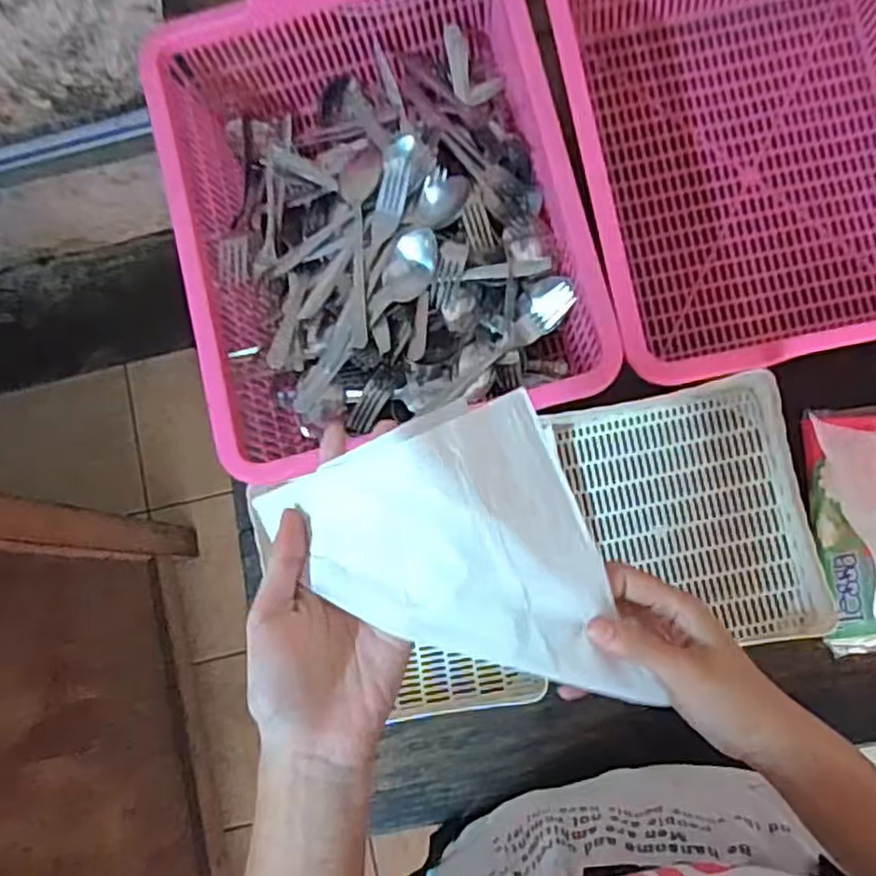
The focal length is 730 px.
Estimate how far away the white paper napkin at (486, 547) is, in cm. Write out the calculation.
Edge pixels: (516, 389), (659, 707)
Real size ≈ 16.2 cm
Apparent size = sqrt((659 - 516)^2 + (707 - 389)^2) = 349 px
Depth = focal length * real size / apparent size = 730 * 16.2 / 349 = 33.9 cm
